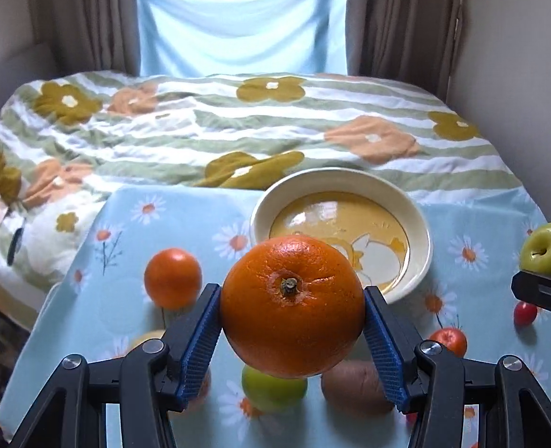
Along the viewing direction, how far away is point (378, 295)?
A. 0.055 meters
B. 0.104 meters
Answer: B
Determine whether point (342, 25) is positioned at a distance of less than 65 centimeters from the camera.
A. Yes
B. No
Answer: B
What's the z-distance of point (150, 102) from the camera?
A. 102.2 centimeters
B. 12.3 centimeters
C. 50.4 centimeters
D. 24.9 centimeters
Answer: A
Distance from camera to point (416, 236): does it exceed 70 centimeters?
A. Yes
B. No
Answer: B
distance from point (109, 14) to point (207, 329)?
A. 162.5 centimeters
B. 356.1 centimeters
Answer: A
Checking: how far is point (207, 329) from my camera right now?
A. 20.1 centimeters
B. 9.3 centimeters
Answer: B
